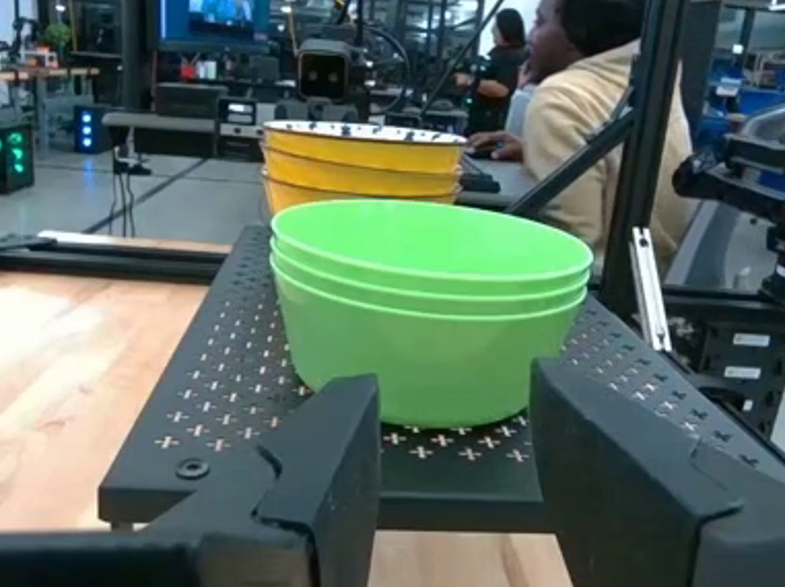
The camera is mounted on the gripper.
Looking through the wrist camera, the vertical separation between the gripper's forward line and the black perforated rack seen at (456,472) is 7.7 cm down.
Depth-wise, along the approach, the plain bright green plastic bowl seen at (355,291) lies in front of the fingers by 10.1 cm.
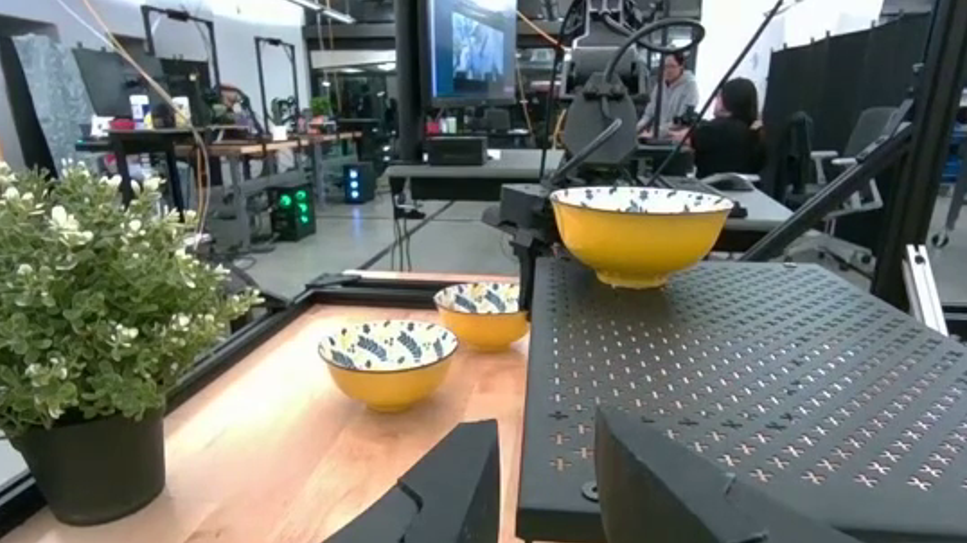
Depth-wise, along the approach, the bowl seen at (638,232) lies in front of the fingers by 27.8 cm.
